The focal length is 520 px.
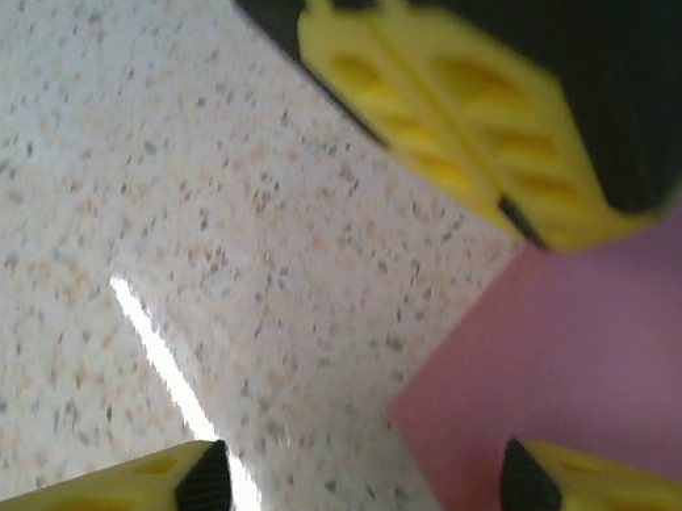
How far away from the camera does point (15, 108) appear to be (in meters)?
0.163

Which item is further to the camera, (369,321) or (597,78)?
(369,321)

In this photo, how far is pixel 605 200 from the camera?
0.060 metres

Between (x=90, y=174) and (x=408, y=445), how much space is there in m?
0.120

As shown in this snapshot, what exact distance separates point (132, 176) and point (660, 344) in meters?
0.151

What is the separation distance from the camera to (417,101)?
0.066m

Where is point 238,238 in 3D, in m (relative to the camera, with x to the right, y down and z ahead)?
(-0.028, -0.005, 0.145)

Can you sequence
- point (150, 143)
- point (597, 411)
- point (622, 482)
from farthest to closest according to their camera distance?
point (150, 143) → point (597, 411) → point (622, 482)

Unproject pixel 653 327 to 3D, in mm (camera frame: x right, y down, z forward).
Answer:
(79, 18, 125)

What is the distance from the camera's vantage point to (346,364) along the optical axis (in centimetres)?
13.5

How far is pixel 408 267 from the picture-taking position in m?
0.137

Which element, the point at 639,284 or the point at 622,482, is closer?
the point at 622,482

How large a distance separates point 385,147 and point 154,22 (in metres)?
0.109

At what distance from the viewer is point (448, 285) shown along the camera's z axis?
13.4 centimetres

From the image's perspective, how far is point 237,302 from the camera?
5.58 inches

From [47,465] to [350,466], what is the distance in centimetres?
8.4

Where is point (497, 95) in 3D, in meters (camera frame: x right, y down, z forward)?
(0.017, -0.017, 0.056)

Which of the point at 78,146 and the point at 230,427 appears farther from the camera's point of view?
the point at 78,146

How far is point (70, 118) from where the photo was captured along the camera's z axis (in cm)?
15.9

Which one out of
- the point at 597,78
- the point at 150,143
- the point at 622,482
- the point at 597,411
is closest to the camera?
the point at 597,78

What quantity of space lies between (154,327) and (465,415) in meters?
0.087

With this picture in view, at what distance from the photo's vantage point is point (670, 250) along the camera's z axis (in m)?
0.128

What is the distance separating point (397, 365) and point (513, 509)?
52 mm
